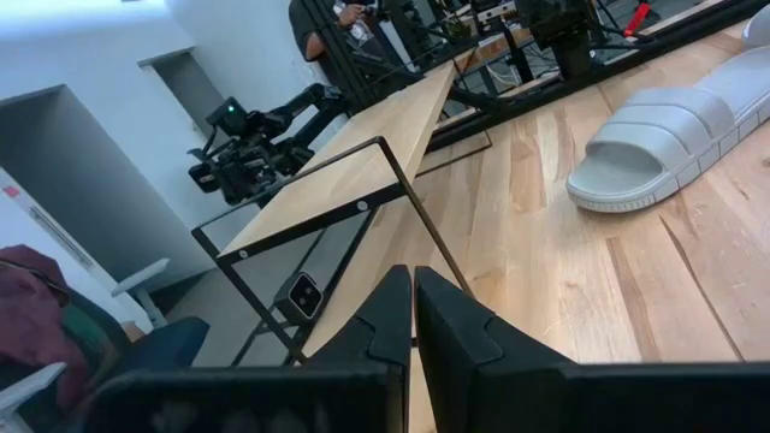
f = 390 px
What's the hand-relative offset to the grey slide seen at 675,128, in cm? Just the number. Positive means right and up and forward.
(23.6, 0.9, 23.5)
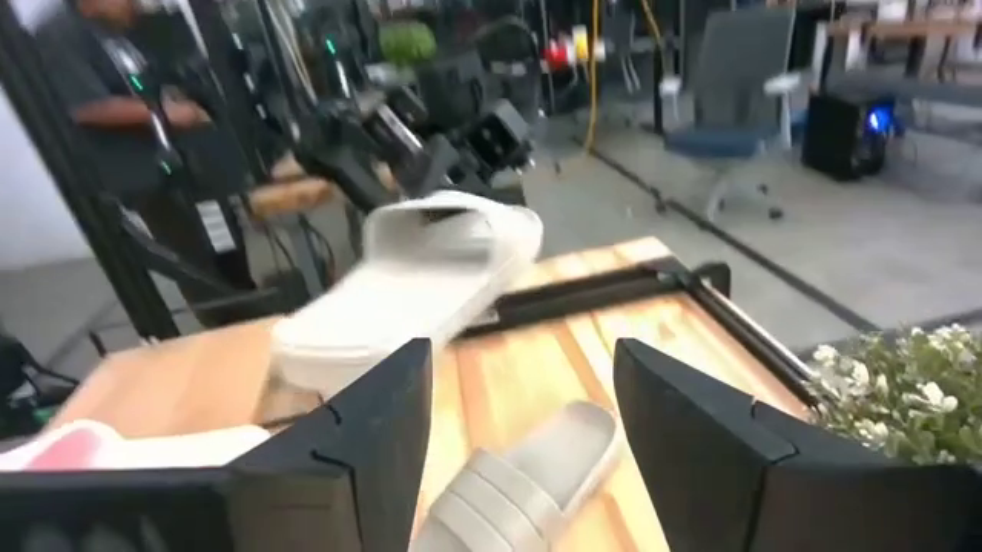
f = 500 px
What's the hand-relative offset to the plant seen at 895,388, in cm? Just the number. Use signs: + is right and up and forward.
(21.2, -9.9, 13.5)
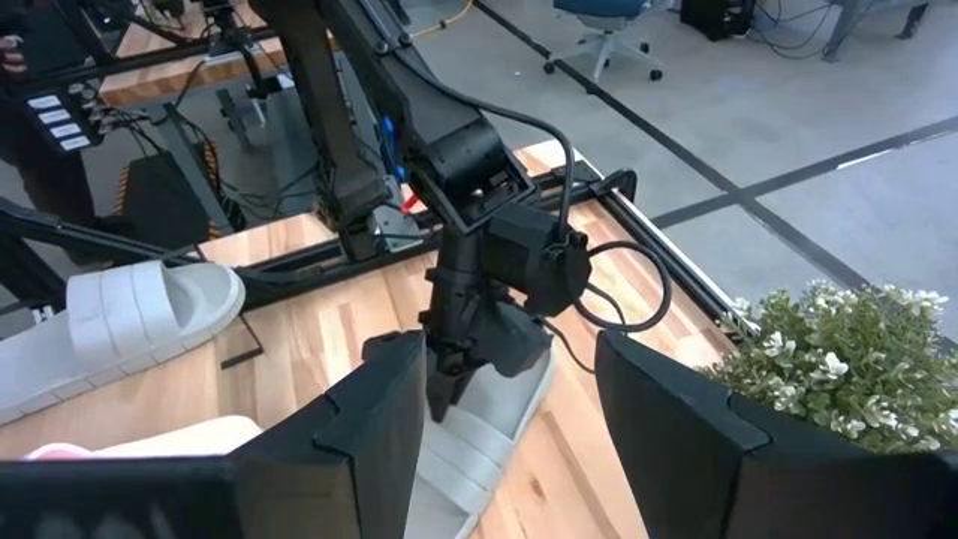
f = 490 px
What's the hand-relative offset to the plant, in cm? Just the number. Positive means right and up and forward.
(24.1, -12.3, 19.3)
